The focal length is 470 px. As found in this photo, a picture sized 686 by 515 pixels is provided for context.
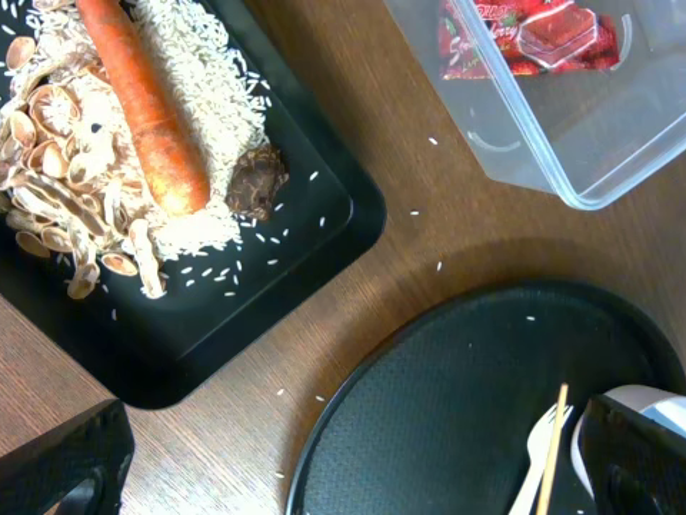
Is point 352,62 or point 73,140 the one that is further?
point 352,62

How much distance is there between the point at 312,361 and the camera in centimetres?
32.4

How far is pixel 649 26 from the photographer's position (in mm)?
326

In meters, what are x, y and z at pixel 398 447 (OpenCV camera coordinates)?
(0.042, 0.143, 0.348)

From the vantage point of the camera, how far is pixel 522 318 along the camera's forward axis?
35.0 centimetres

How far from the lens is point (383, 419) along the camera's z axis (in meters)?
0.34

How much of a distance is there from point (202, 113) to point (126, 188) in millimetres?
60

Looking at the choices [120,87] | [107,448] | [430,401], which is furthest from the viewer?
[430,401]

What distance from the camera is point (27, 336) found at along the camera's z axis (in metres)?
0.28

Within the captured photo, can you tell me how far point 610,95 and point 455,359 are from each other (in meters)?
0.23

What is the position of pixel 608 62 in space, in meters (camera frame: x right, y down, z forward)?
(0.183, -0.135, 0.312)

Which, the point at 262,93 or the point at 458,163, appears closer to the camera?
the point at 262,93

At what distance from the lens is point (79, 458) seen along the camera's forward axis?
0.08m

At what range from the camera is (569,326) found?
0.36 m

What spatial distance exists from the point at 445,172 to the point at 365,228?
71mm

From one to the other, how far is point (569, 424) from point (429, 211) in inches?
8.91

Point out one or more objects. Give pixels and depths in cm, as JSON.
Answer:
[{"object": "carrot", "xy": [153, 122], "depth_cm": 24.0}, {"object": "shallow black tray", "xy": [316, 200], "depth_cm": 29.9}]

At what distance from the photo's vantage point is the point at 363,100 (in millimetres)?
296
